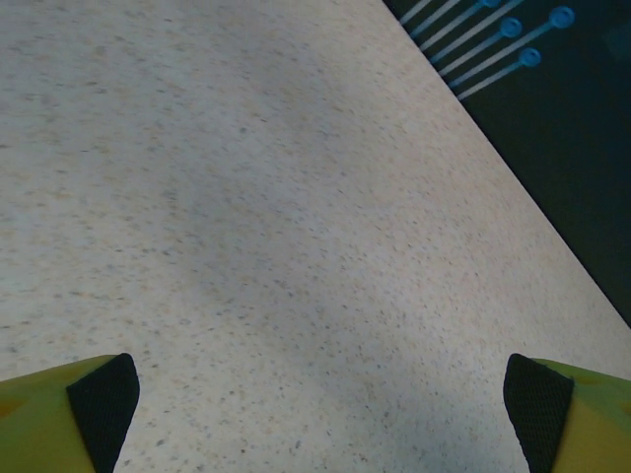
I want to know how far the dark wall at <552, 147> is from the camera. 44.8 centimetres
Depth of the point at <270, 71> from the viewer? 31.6 centimetres
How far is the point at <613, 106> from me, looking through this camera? 38.7 centimetres
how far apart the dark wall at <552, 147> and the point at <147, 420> 48.9 centimetres
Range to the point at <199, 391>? 24.2 centimetres
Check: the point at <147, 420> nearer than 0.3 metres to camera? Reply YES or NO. YES
